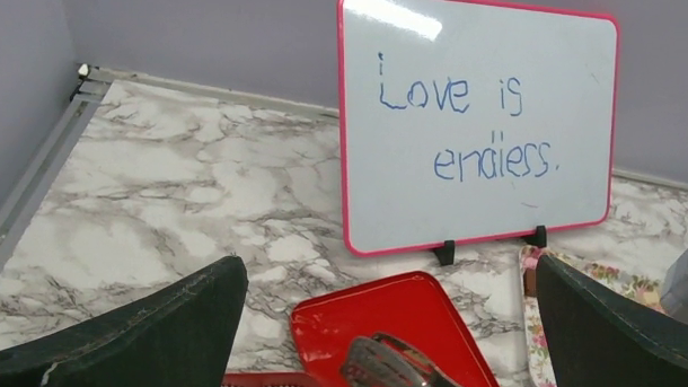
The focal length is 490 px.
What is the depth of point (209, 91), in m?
0.70
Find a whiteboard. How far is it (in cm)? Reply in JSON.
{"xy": [476, 79], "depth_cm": 60.0}
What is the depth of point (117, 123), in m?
0.61
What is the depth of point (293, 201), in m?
0.61
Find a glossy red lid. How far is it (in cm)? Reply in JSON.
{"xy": [399, 306], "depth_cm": 55.4}
